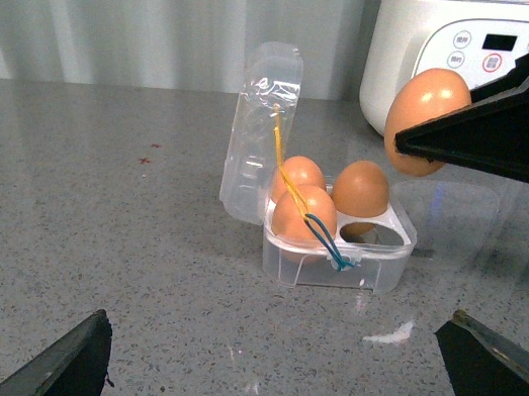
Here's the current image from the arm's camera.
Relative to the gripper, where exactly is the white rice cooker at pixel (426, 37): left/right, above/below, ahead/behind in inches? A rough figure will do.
Right 7 inches, up 2 inches, forward 15 inches

